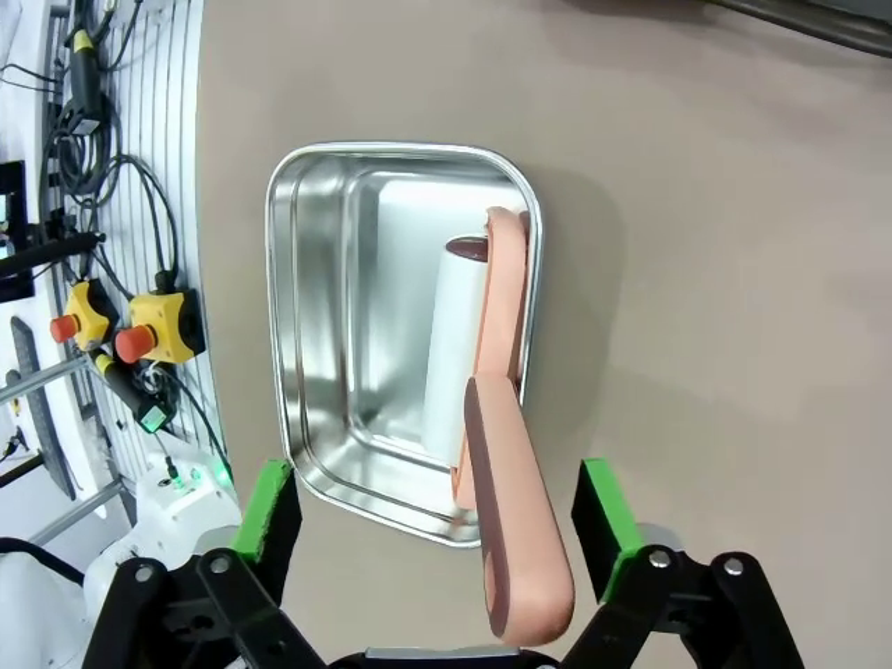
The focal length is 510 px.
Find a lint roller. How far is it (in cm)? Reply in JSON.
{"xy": [463, 264], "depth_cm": 19.9}
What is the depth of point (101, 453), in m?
0.80
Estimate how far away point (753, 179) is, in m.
0.18
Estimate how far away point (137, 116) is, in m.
0.51
